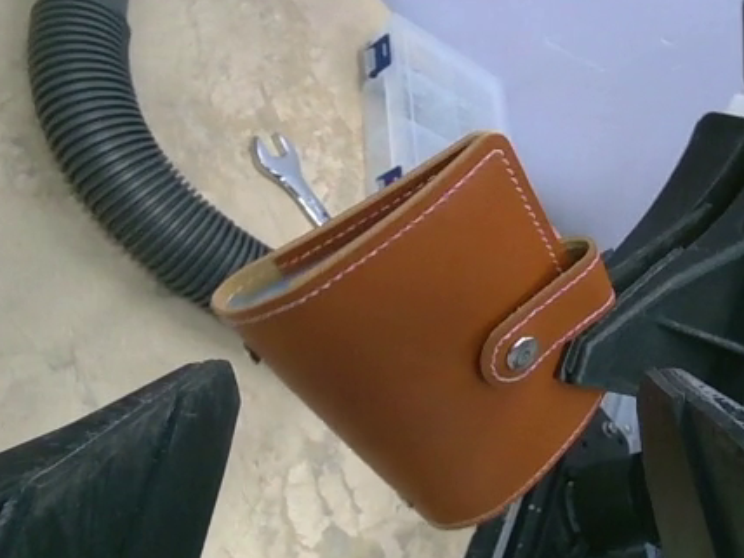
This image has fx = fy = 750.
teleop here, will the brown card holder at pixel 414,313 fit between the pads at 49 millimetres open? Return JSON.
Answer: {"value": false}
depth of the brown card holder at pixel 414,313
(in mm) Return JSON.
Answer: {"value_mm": 174}
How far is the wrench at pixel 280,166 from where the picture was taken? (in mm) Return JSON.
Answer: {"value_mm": 478}
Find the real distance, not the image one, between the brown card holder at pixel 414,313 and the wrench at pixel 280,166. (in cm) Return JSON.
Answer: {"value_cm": 33.1}
